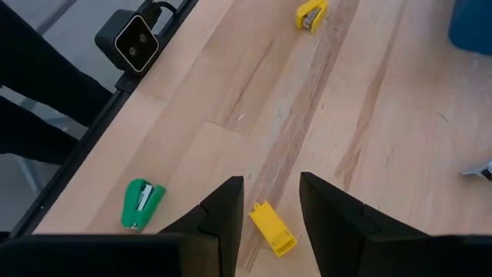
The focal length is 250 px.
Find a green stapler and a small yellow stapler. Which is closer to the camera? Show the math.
Green stapler: pixel (142, 203), depth: about 19.9 cm
Small yellow stapler: pixel (311, 14), depth: about 26.2 cm
Compare the depths: 19.9 < 26.2
Answer: green stapler
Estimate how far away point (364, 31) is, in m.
0.26
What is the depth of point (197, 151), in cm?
22.7
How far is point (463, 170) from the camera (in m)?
0.19
